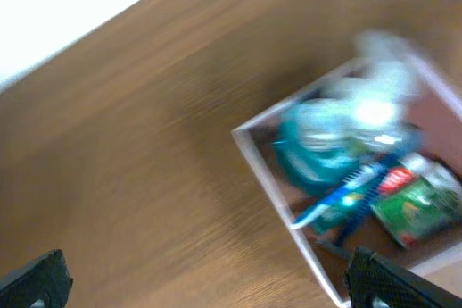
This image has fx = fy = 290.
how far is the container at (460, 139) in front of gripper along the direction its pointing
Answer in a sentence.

The forward distance from the fingertips along the gripper's pointing direction to the container at (460, 139) is 197 millimeters.

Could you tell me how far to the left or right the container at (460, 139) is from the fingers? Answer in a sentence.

Compared with the fingertips, the container at (460, 139) sits off to the side by 251 millimeters to the right.

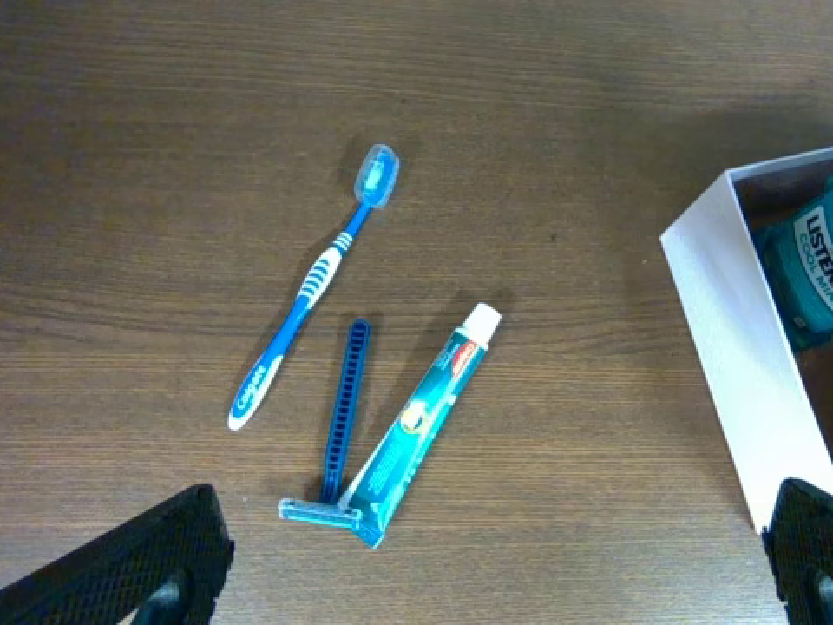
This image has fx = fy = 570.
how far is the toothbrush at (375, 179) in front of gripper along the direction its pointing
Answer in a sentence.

The forward distance from the fingertips along the gripper's pointing direction to the toothbrush is 268 millimeters.

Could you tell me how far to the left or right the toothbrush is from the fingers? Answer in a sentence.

Compared with the fingertips, the toothbrush sits off to the side by 76 millimeters to the left.

